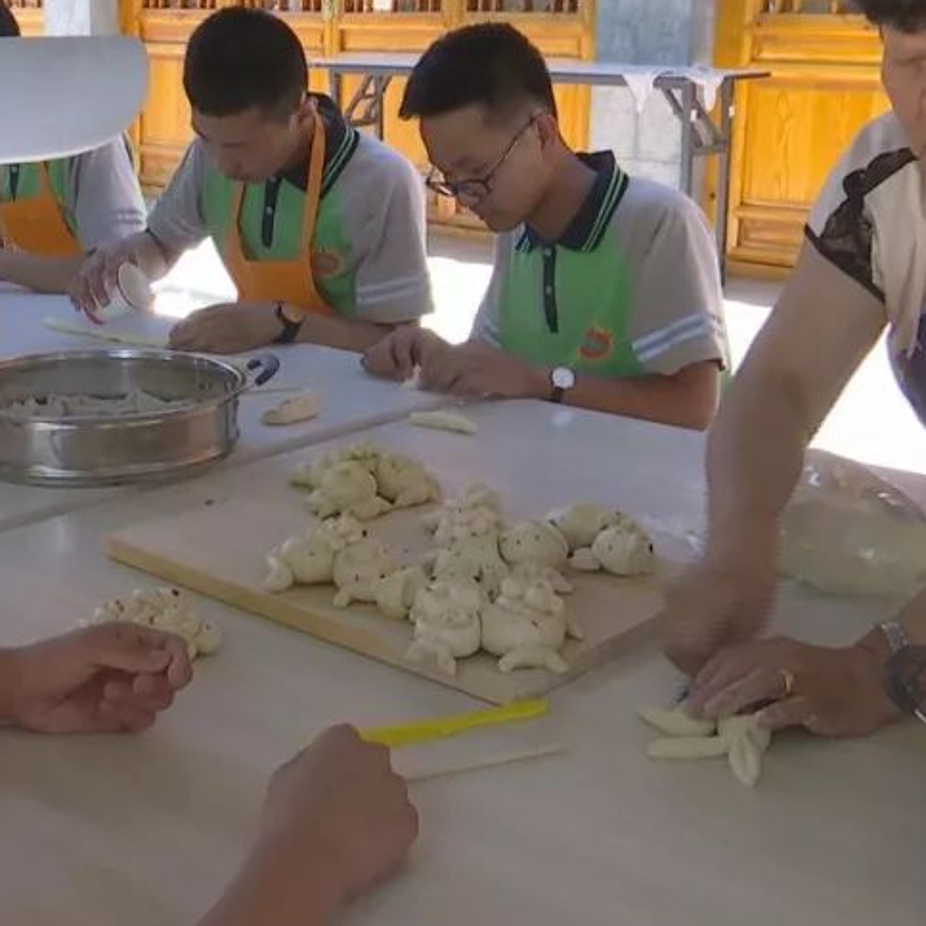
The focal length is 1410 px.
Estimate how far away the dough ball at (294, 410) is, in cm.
208.6
